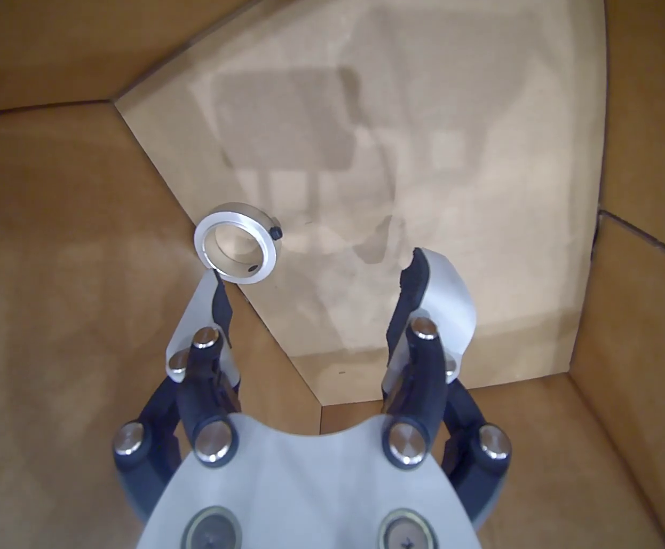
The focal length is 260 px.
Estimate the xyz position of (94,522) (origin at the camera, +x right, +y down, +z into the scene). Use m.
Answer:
(-0.077, 0.081, 0.070)

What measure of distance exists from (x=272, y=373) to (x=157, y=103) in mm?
180

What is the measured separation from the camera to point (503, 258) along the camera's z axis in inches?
5.95

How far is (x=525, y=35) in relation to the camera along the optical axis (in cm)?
9.1

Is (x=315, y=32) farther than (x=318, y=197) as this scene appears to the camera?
No

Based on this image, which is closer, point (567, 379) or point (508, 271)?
point (508, 271)

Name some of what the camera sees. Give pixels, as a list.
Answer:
- metal ring (238,243)

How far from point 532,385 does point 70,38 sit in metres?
0.330

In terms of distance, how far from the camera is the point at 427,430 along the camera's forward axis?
63mm

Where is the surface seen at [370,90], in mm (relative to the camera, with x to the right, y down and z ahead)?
(16, -80, 106)

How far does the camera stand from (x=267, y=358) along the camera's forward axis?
0.189 metres

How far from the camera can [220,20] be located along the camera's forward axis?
3.51 inches

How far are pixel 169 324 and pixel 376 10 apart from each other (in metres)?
0.162

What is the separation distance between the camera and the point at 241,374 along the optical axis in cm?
15.8

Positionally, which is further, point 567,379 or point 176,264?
point 567,379

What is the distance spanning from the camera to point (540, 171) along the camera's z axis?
12.1 cm

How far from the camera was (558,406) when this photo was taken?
195mm

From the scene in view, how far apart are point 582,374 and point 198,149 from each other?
0.986ft
